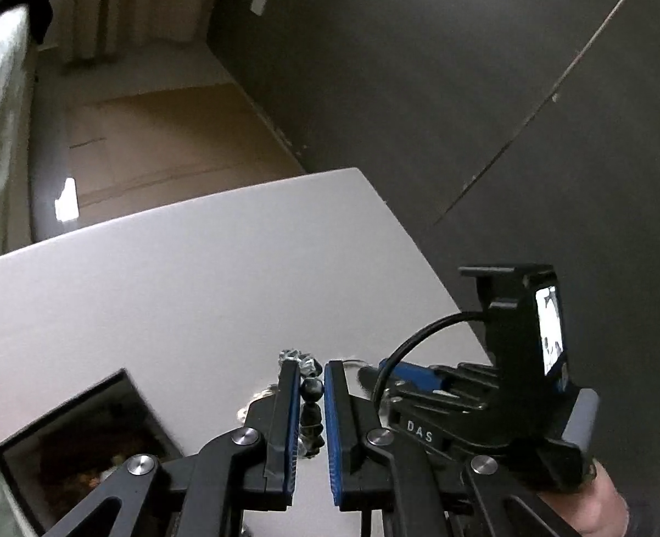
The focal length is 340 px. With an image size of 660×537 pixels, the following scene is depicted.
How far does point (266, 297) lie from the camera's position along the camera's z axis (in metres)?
0.273

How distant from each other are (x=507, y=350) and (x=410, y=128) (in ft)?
2.242

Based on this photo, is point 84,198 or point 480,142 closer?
point 480,142

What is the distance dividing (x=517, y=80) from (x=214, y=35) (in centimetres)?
137.8

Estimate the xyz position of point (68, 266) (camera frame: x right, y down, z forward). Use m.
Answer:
(-0.208, -0.004, 0.212)

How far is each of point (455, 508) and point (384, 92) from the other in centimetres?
82.8

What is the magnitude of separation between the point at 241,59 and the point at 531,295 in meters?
1.395

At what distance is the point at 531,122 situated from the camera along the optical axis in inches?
19.54

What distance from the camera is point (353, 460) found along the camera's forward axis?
0.072 m

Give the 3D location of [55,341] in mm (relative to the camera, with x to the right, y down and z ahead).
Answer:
(-198, 51, 180)

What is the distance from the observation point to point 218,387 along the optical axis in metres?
0.220

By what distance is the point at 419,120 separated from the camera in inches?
27.08

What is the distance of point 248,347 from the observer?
0.803 feet

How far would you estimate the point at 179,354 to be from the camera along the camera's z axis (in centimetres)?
22.0

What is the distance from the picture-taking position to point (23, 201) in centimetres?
48.5

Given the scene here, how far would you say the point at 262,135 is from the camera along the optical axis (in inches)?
42.79

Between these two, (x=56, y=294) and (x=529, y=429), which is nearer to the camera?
(x=529, y=429)

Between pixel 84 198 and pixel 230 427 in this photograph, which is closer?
pixel 230 427

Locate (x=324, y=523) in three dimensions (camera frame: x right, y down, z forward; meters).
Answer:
(-0.001, 0.180, 0.190)

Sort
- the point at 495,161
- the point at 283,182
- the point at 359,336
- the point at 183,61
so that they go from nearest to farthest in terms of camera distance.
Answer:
the point at 359,336
the point at 283,182
the point at 495,161
the point at 183,61

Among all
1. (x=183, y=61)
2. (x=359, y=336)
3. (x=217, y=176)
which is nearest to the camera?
(x=359, y=336)

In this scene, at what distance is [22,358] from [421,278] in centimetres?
37.2

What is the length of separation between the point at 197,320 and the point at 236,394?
63 mm
